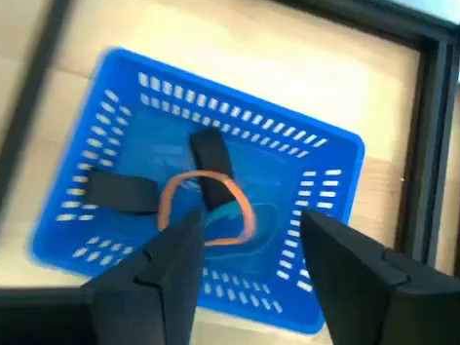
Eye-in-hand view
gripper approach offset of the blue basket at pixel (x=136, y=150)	11 centimeters
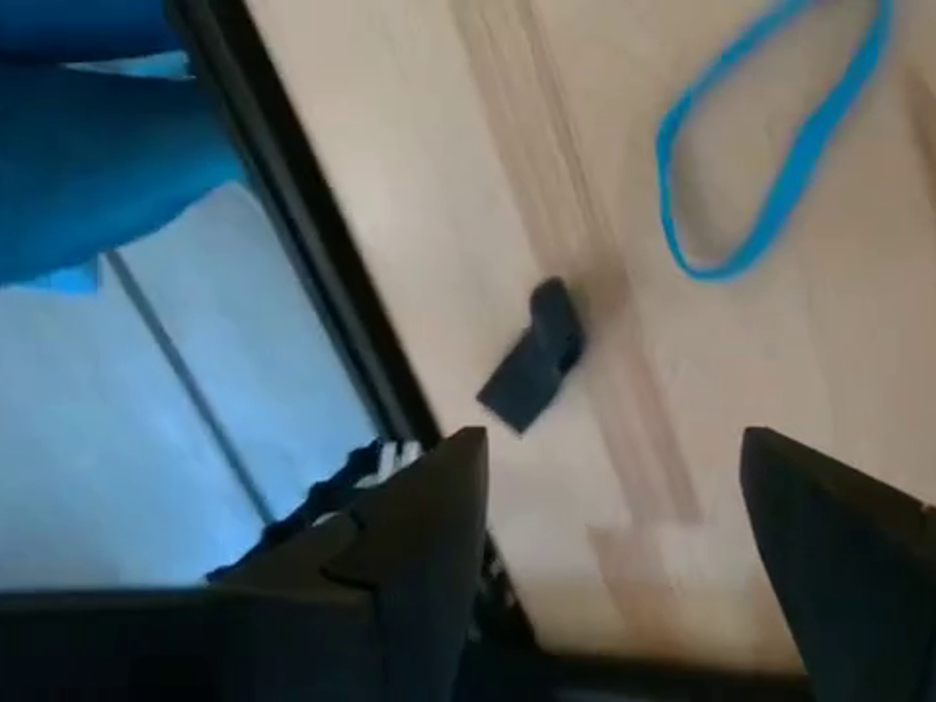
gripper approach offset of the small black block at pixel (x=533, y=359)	9 centimeters
